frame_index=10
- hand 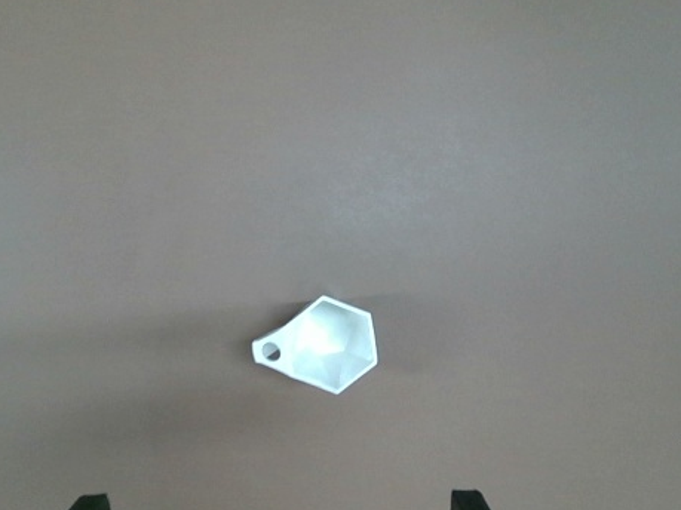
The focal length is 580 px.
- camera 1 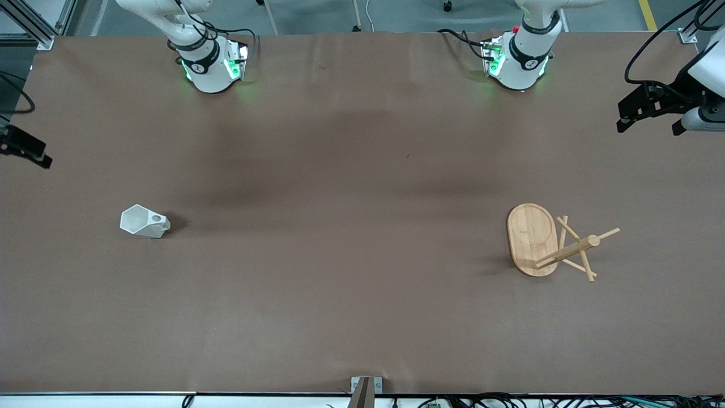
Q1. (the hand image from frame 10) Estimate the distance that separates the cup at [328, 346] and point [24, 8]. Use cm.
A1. 45.5 centimetres

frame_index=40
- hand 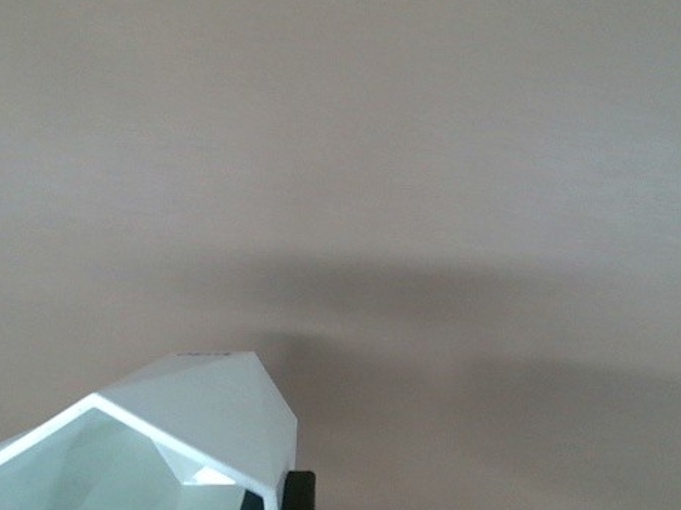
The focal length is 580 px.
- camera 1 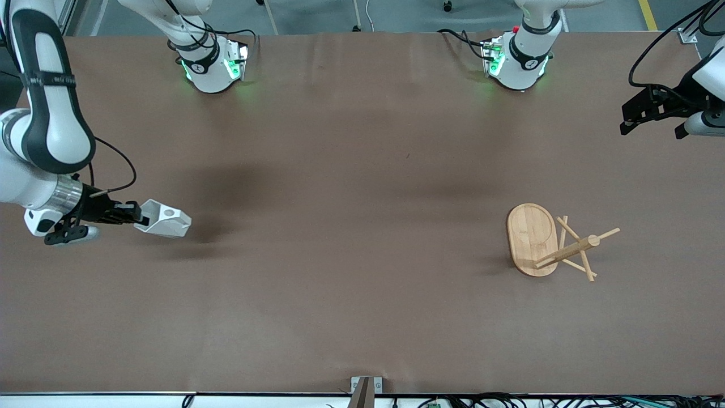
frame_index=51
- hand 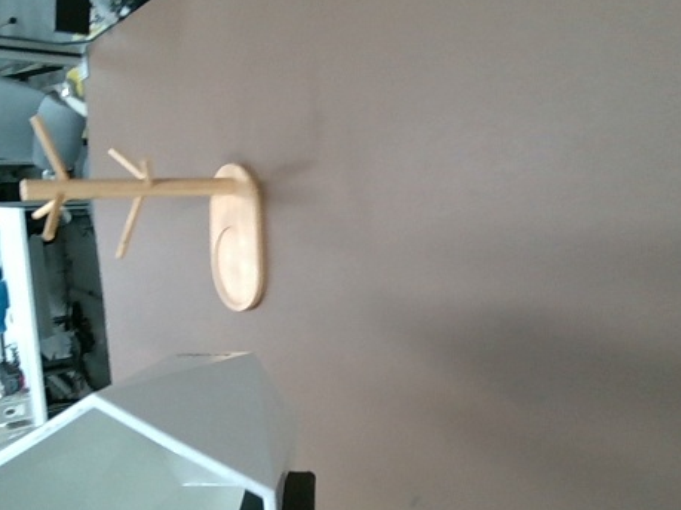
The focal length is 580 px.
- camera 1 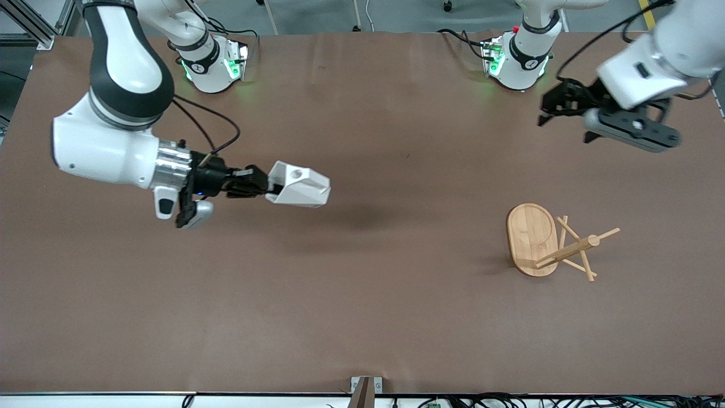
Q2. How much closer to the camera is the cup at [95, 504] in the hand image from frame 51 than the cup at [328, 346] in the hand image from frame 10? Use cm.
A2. 40.8 centimetres

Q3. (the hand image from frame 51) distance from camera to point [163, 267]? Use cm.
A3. 112.5 centimetres

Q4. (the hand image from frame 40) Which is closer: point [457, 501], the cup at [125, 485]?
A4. the cup at [125, 485]

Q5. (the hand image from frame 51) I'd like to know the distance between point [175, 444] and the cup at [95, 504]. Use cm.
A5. 6.9 centimetres

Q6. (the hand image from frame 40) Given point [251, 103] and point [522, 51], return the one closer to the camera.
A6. point [522, 51]

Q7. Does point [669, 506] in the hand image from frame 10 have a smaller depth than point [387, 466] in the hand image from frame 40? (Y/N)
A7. N

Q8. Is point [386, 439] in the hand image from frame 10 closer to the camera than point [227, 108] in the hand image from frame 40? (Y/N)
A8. N

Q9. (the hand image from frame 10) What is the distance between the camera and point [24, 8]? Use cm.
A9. 57.2 centimetres

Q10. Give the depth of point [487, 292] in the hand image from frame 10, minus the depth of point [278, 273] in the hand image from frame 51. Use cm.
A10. -20.6 centimetres

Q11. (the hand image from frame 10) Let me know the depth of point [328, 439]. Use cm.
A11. 59.8 centimetres

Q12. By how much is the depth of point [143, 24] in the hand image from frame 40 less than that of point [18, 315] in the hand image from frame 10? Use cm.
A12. 19.5 centimetres

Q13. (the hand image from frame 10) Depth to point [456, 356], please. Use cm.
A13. 60.1 centimetres

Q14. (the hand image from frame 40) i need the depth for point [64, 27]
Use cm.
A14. 40.6 centimetres

